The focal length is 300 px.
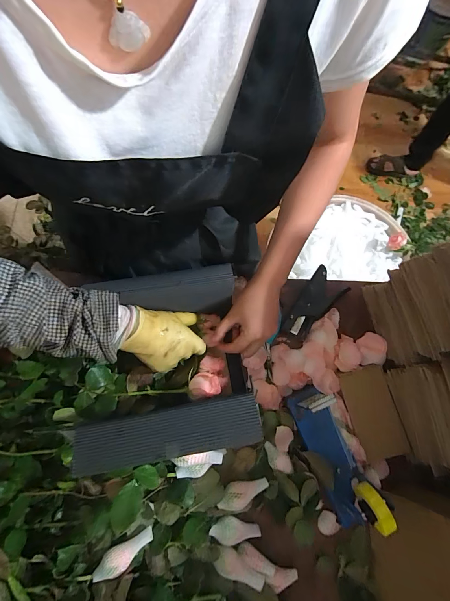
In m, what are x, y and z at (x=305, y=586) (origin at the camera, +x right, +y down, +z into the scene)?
(0.123, 0.436, 0.451)

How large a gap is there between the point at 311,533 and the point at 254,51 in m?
0.615

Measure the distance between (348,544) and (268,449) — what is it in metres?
0.186

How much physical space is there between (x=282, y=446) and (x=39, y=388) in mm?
409

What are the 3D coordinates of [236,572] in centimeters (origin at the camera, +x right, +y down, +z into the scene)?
(1.6, 38.8, 42.2)

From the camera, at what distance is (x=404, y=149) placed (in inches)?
62.93

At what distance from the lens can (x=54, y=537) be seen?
43.5 cm

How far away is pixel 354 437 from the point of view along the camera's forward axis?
0.488 metres

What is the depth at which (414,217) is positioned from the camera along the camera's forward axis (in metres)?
1.587

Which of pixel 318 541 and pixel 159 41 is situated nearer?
pixel 159 41

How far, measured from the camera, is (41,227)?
153.0 centimetres

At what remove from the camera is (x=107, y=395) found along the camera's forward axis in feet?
1.450

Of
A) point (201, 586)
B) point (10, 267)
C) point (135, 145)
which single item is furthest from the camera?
point (201, 586)

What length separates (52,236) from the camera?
58.00 inches

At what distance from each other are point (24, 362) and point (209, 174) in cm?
40.4

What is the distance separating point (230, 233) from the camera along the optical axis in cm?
48.1

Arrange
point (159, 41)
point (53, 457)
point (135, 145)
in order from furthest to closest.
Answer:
point (53, 457) > point (135, 145) > point (159, 41)

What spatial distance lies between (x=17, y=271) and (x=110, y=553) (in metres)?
0.376

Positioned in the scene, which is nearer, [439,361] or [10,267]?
[10,267]

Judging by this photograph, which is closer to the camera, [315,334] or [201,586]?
[201,586]

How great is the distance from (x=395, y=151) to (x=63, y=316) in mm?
1886

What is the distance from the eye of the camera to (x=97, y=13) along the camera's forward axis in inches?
6.45

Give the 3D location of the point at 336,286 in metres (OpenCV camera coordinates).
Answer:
(0.217, -0.028, 0.572)
